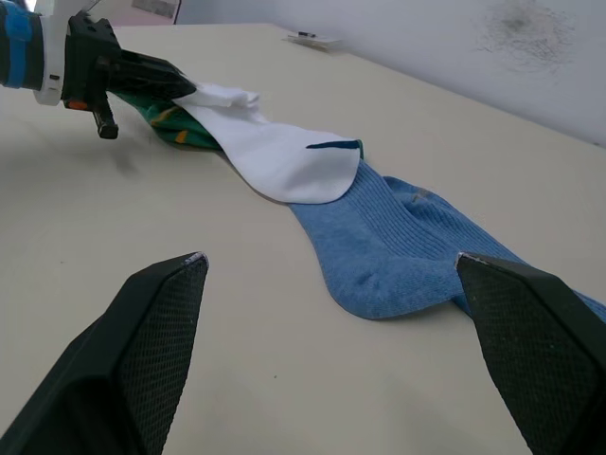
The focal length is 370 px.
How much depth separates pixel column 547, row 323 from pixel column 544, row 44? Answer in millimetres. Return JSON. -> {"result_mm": 448}
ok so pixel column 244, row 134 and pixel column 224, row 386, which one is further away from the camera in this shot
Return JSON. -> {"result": "pixel column 244, row 134"}
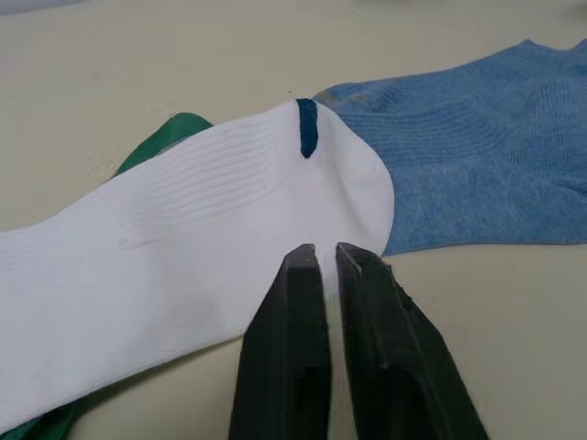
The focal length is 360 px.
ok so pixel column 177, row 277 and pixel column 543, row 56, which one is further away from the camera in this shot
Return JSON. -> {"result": "pixel column 543, row 56"}
